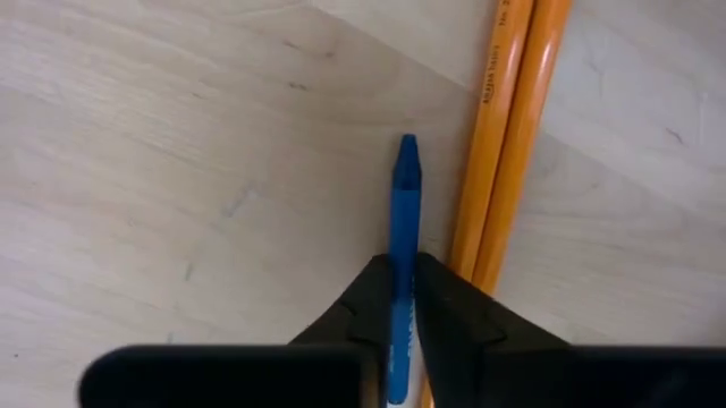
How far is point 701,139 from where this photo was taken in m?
0.090

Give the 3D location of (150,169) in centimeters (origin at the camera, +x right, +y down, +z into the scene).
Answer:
(-4.7, -0.8, 7.9)

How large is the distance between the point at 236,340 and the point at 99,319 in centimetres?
3.4

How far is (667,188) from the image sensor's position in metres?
0.094

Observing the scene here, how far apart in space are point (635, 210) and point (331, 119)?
3.26 inches

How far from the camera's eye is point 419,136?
8.3cm

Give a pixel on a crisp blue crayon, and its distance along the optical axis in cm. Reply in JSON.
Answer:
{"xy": [404, 227], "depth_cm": 9.0}

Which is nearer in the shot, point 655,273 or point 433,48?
point 433,48

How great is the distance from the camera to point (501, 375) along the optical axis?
1.99 inches

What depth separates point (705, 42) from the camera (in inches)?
3.23

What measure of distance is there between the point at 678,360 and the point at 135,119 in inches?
3.68

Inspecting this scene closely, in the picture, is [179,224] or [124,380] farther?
[179,224]

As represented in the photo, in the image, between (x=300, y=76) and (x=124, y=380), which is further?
(x=300, y=76)

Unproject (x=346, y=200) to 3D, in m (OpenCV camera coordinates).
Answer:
(-0.004, -0.001, 0.086)

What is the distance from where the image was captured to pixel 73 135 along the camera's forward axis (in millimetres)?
75

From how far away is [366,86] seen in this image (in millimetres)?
78

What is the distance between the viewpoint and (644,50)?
8.1 centimetres

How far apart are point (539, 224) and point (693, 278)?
0.178 ft
